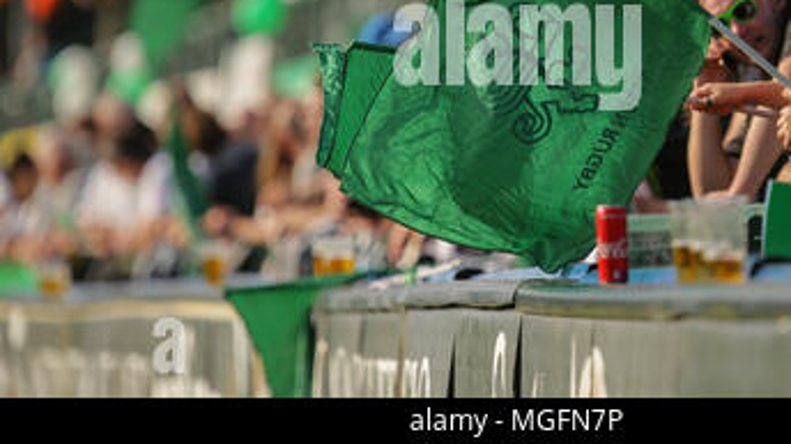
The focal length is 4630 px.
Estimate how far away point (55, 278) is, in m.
28.352
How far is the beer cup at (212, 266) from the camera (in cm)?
2265.6
